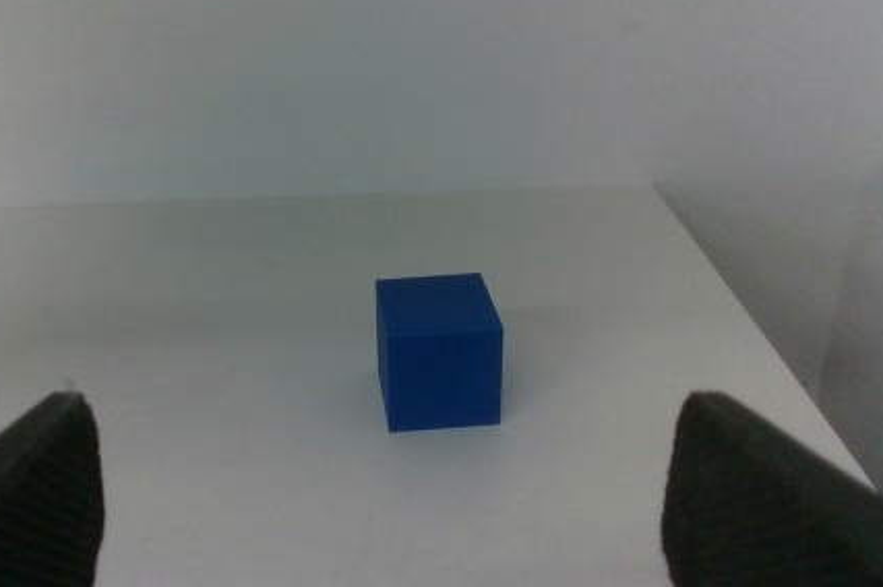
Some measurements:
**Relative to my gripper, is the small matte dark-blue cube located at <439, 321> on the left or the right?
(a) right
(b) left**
a

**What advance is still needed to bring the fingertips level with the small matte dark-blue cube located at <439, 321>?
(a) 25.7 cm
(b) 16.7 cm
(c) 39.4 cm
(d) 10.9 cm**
a

